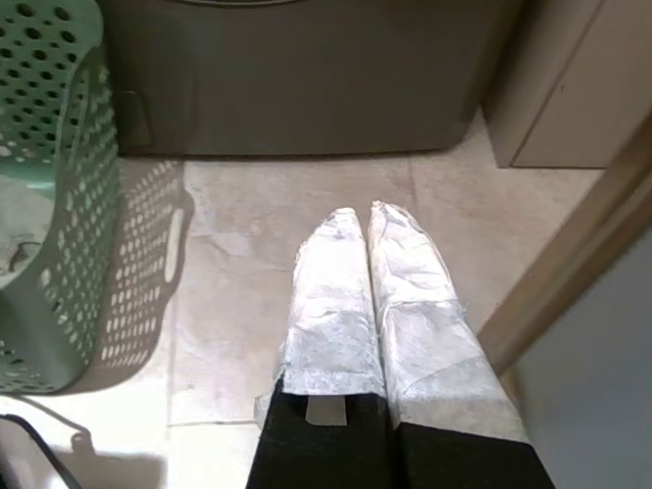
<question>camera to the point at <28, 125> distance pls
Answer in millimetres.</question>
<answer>804 mm</answer>
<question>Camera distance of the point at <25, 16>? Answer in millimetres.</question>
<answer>672 mm</answer>
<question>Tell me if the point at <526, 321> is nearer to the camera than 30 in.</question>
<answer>yes</answer>
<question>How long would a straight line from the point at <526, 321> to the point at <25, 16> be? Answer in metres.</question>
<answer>0.613 m</answer>
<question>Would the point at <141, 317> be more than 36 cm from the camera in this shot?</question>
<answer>yes</answer>
